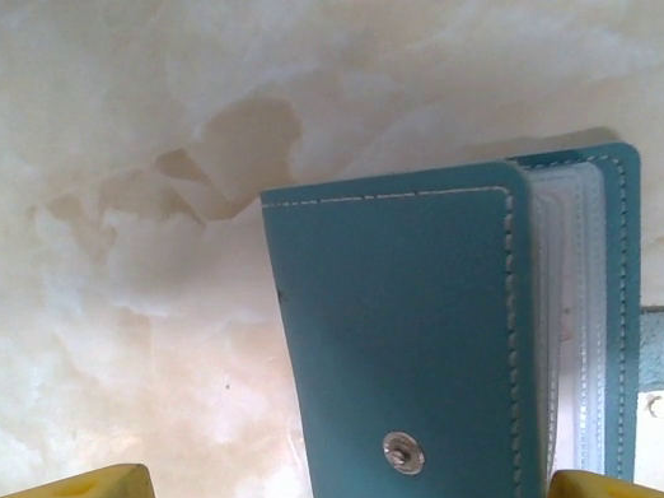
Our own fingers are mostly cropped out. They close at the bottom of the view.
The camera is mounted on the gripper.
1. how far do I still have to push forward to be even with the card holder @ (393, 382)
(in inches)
0.5 inches.
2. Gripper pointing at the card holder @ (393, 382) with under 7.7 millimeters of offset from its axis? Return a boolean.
False
